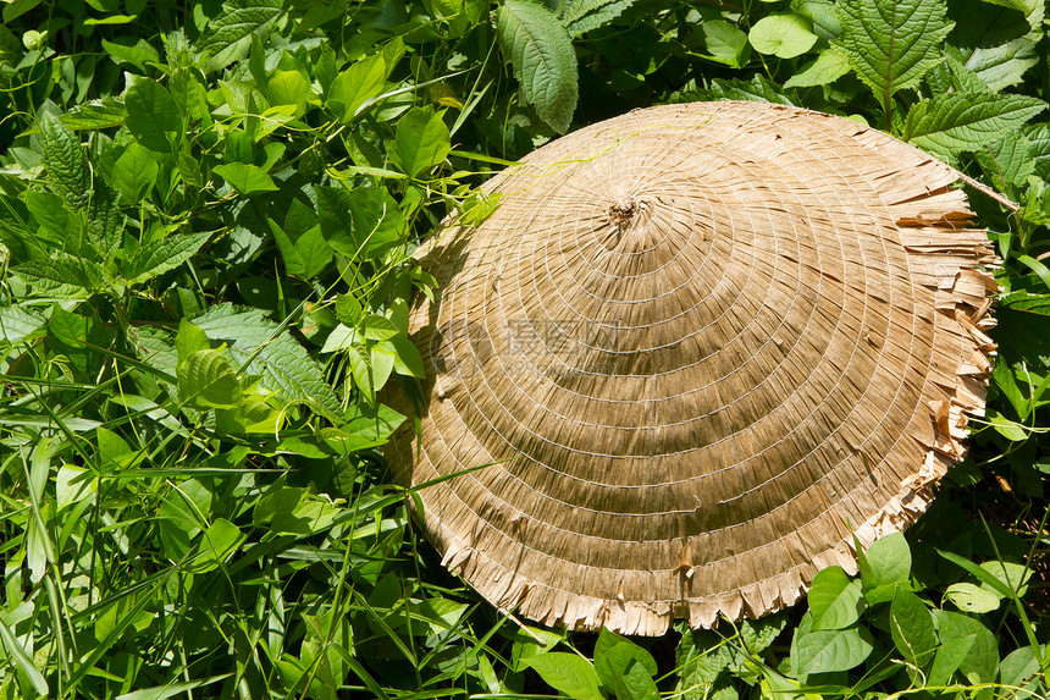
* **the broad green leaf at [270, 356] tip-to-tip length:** 4.6 inches
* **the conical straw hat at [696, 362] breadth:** 15.6 inches
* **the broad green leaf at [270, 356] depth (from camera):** 32.0 inches
